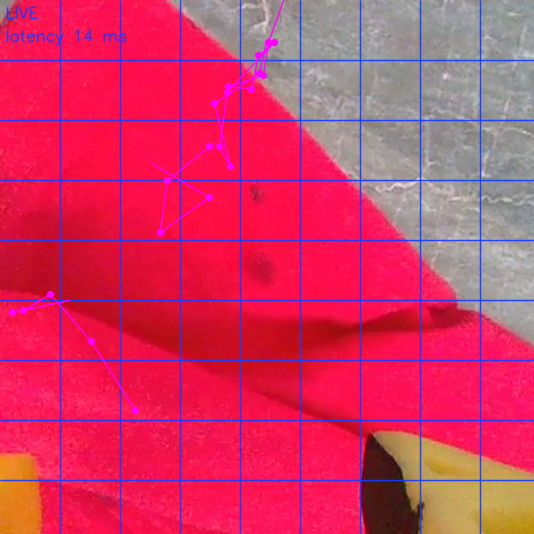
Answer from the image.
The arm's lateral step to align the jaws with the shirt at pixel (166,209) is 0.008 m to the left.
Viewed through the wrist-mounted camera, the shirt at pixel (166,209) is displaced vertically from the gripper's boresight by 0.006 m up.
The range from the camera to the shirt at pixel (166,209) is 0.161 m.
